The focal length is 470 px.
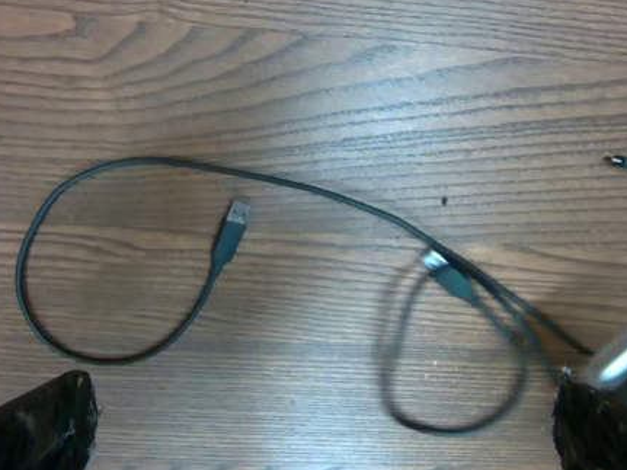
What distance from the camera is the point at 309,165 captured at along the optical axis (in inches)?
11.59

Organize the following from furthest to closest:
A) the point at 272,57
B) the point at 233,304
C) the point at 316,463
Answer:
the point at 316,463 > the point at 233,304 > the point at 272,57

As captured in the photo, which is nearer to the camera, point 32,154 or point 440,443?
point 32,154

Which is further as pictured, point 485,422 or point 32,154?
point 485,422

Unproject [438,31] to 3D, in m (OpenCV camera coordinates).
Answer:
(0.076, -0.124, 0.284)

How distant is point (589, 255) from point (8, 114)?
1.240ft

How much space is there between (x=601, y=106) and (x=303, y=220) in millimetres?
207

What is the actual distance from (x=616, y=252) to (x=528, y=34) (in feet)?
0.518

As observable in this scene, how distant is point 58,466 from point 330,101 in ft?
0.800

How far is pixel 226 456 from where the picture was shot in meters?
0.325

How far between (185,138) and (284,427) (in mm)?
201

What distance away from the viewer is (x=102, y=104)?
283 millimetres

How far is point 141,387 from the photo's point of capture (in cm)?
31.4

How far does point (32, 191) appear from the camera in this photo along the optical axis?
0.949 feet

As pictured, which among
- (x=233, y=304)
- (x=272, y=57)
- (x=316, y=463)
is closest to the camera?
(x=272, y=57)

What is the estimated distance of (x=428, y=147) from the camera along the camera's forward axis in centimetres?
29.6

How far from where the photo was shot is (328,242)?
303 mm

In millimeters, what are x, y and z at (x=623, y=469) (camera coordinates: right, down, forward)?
(50, 38, 73)

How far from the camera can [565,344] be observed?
0.324m

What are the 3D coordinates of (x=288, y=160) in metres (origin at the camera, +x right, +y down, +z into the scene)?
(-0.015, -0.046, 0.293)

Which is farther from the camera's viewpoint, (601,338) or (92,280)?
(601,338)

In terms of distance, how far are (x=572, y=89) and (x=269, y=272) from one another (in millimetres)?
227

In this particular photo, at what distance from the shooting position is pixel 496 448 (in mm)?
335
